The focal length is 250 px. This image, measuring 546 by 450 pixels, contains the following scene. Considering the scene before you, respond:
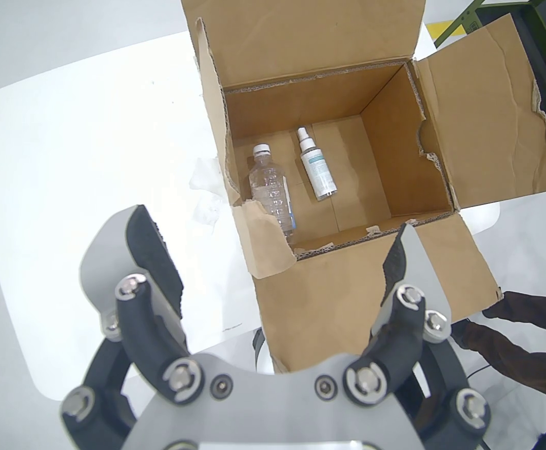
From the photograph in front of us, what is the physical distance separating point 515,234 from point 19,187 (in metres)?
1.94

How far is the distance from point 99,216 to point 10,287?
200 mm

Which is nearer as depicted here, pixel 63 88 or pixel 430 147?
pixel 430 147

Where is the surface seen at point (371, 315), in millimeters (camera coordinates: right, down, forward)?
(116, 106, 288)

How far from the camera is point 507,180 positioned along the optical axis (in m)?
0.29

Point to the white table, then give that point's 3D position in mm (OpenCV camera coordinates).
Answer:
(85, 146), at (-344, -143, 432)

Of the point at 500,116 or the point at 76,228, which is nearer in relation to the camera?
the point at 500,116

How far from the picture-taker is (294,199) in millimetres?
464

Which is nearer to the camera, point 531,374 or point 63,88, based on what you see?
point 63,88

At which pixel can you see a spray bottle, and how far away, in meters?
(315, 167), 0.439 meters

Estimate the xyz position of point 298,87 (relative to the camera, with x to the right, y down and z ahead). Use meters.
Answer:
(0.037, -0.195, 0.335)

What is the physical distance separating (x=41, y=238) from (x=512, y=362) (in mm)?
1441

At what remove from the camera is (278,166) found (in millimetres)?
426

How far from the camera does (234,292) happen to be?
1.482ft

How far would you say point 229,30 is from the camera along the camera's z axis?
0.25 m

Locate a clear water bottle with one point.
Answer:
(269, 188)

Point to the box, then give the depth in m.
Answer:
[397,137], 0.399 m

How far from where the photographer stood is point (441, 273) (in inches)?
11.73

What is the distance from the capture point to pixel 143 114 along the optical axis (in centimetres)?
44.6

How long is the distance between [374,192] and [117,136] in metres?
0.50

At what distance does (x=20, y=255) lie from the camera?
411 millimetres
